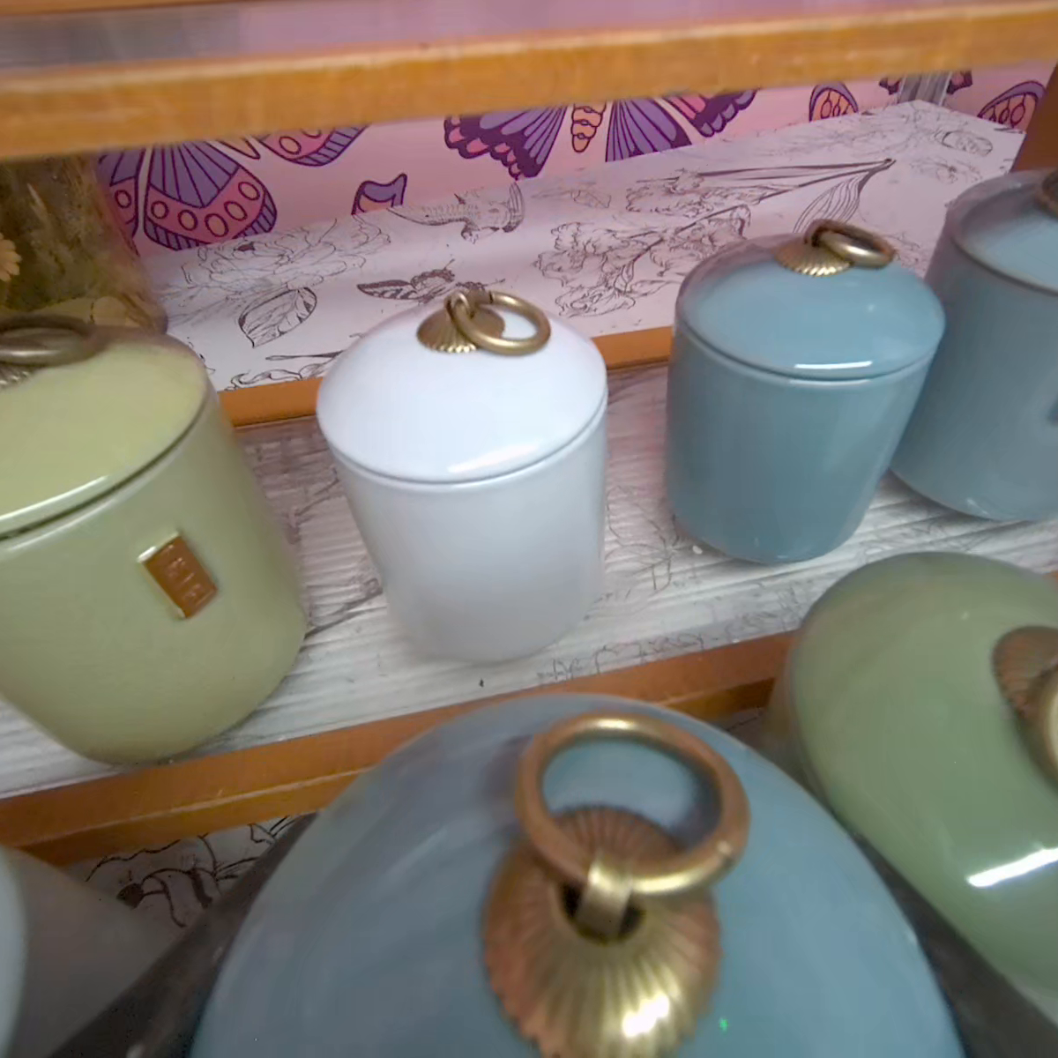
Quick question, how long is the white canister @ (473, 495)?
95 mm or so.
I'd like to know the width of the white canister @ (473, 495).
Somewhere near 66 mm.
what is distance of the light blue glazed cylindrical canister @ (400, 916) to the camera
The light blue glazed cylindrical canister @ (400, 916) sits about 59 mm away.
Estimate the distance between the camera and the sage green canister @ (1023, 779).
Around 89 mm.
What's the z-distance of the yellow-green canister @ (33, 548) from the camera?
115 mm or so.
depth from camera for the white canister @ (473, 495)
Depth: 138 mm.
